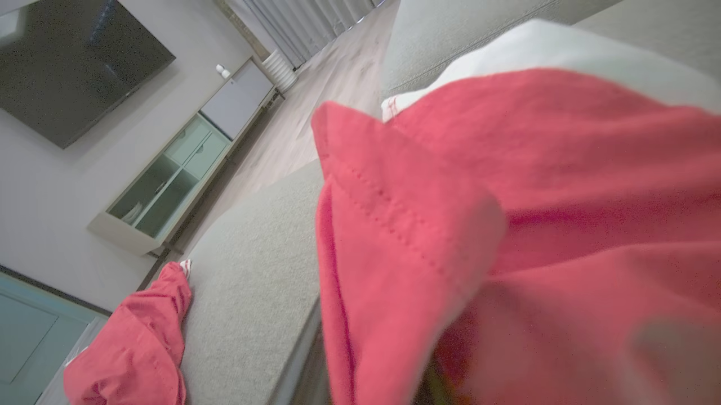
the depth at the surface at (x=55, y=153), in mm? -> The z-distance from the camera to the surface at (x=55, y=153) is 1656mm.
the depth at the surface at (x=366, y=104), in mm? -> The z-distance from the camera to the surface at (x=366, y=104) is 1440mm.
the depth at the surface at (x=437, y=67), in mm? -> The z-distance from the camera to the surface at (x=437, y=67) is 436mm.
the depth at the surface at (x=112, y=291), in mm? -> The z-distance from the camera to the surface at (x=112, y=291) is 1762mm.
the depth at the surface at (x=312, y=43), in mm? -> The z-distance from the camera to the surface at (x=312, y=43) is 3471mm.
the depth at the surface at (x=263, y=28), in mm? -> The z-distance from the camera to the surface at (x=263, y=28) is 3390mm.
